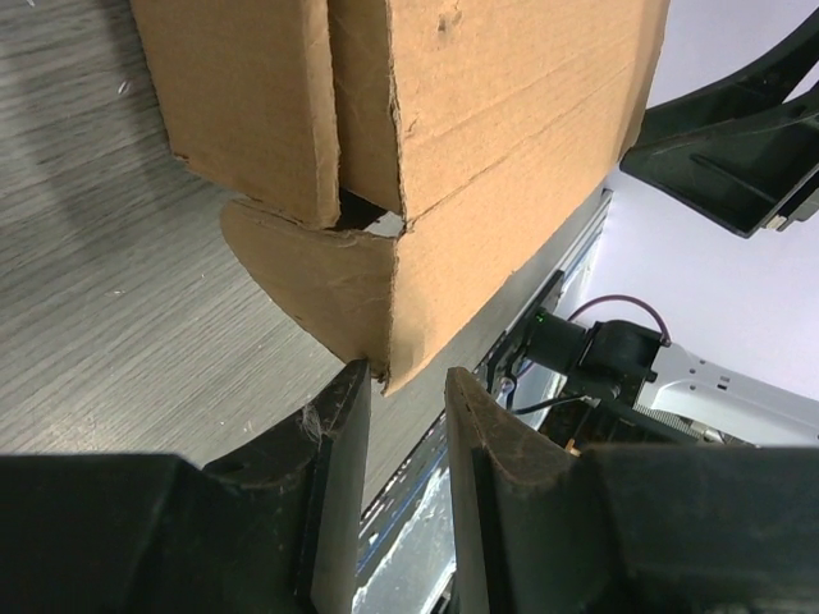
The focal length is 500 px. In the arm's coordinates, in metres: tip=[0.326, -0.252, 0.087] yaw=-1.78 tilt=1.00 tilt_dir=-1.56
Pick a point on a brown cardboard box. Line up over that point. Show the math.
Brown cardboard box: at (470, 115)
Where the gripper would land: (230, 280)
Error right in the image ≈ 0.022 m
Error up in the image ≈ 0.069 m
Image right, in the arm's axes = (cos(yaw), sin(yaw)) = (cos(-1.78), sin(-1.78)) = (-0.208, -0.978)
Image up, in the arm's axes = (-sin(yaw), cos(yaw)) = (0.978, -0.208)
Move = error right × image right + error up × image up = 0.022 × (-0.208, -0.978) + 0.069 × (0.978, -0.208) = (0.063, -0.036) m
New position = tip + move = (0.326, -0.252) + (0.063, -0.036) = (0.389, -0.288) m
Distance to move = √(0.063² + (-0.036)²) = 0.073 m
Lined up before moving (within 0.02 m)? 0.073 ≥ 0.02, so no
